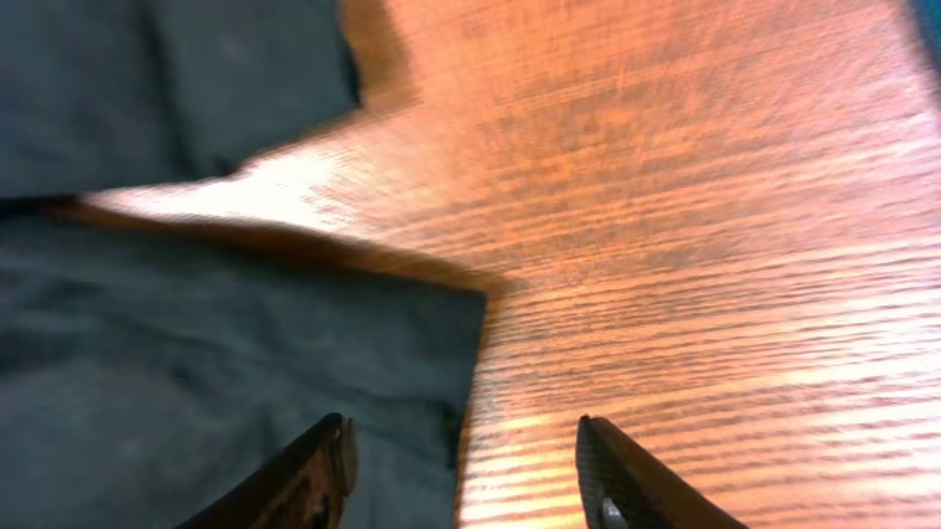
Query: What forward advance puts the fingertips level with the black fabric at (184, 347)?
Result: 52 millimetres
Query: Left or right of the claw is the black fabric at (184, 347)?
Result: left
